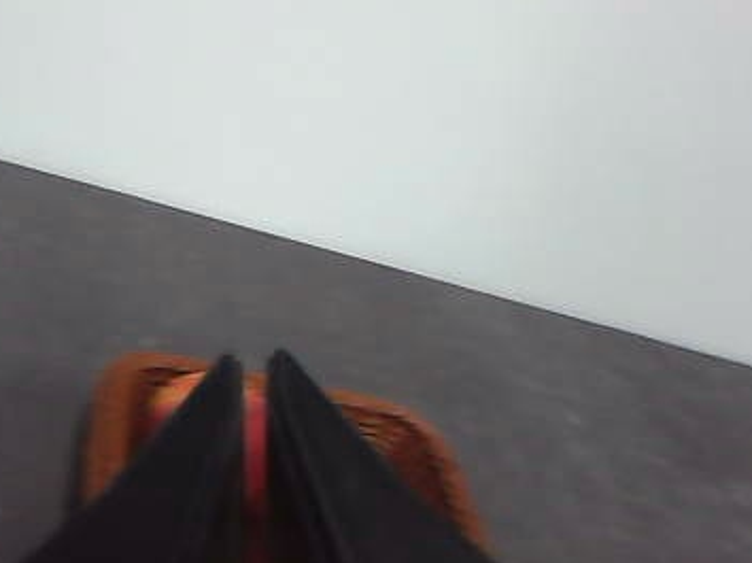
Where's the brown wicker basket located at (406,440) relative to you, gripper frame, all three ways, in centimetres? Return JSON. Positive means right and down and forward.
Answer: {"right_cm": 8.2, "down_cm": 26.7, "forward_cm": 33.9}
